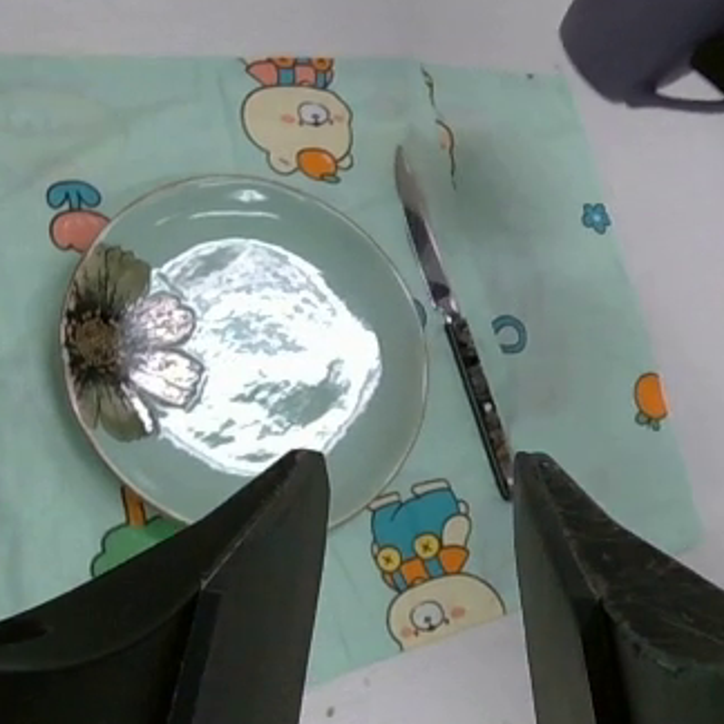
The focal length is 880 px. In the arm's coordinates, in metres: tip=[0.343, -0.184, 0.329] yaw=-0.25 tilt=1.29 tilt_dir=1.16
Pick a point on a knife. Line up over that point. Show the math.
Knife: at (454, 327)
Spot straight below the gripper: (112, 617)
Error right in the image ≈ 0.181 m
Error up in the image ≈ 0.182 m
Image right, in the arm's axes = (cos(yaw), sin(yaw)) = (cos(-0.25), sin(-0.25)) = (0.969, -0.247)
Image up, in the arm's axes = (-sin(yaw), cos(yaw)) = (0.247, 0.969)
Move = error right · image right + error up · image up = 0.181 · (0.969, -0.247) + 0.182 · (0.247, 0.969) = (0.220, 0.132) m
New position = tip + move = (0.343, -0.184) + (0.220, 0.132) = (0.563, -0.052) m
Length of the move = √(0.220² + 0.132²) = 0.257 m
Lined up before moving (within 0.02 m)? 0.257 ≥ 0.02, so no
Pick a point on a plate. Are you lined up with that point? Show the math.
Plate: at (246, 349)
Spot straight below the gripper: (112, 617)
Error right in the image ≈ 0.050 m
Error up in the image ≈ 0.142 m
Image right, in the arm's axes = (cos(yaw), sin(yaw)) = (cos(-0.25), sin(-0.25)) = (0.969, -0.247)
Image up, in the arm's axes = (-sin(yaw), cos(yaw)) = (0.247, 0.969)
Move = error right · image right + error up · image up = 0.050 · (0.969, -0.247) + 0.142 · (0.247, 0.969) = (0.084, 0.125) m
New position = tip + move = (0.343, -0.184) + (0.084, 0.125) = (0.427, -0.059) m
Length of the move = √(0.084² + 0.125²) = 0.151 m
Lined up (within 0.02 m)? 0.151 ≥ 0.02, so no
